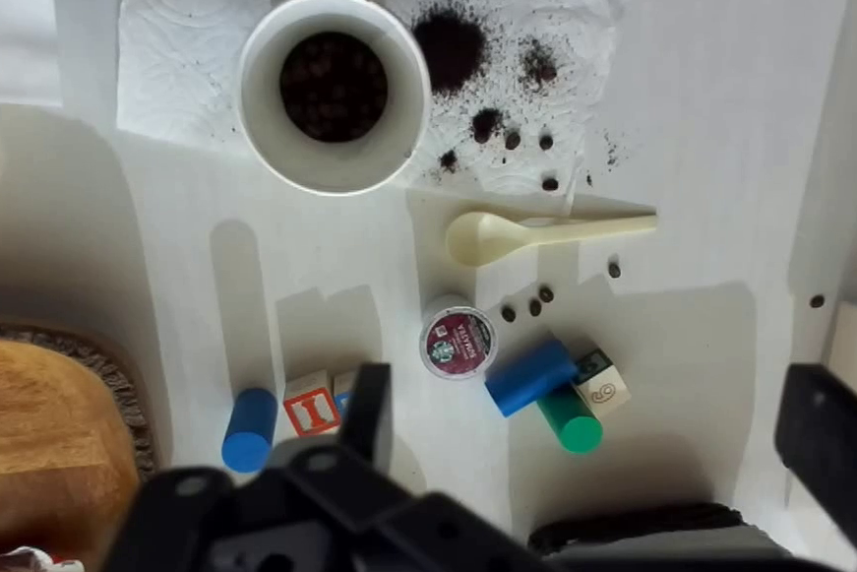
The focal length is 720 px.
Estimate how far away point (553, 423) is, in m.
0.476
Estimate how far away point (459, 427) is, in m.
0.518
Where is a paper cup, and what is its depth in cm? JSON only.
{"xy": [327, 167], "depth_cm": 37.4}
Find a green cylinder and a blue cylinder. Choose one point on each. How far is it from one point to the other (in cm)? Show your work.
Green cylinder: at (576, 426), depth: about 46.2 cm
Blue cylinder: at (523, 382), depth: about 48.4 cm
Difference across the image: about 4.1 cm
Depth difference = 48.4 - 46.2 = 2.2 cm
Distance = sqrt(difference across the image^2 + depth difference^2) = sqrt(4.1^2 + 2.2^2) = 4.7 cm
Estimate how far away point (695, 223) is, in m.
0.492
